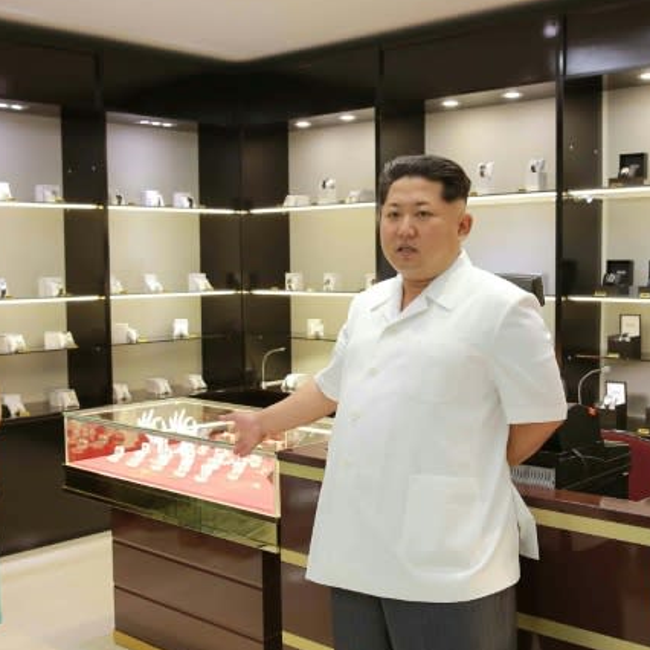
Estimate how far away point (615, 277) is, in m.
4.85
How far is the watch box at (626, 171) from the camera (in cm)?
475.4
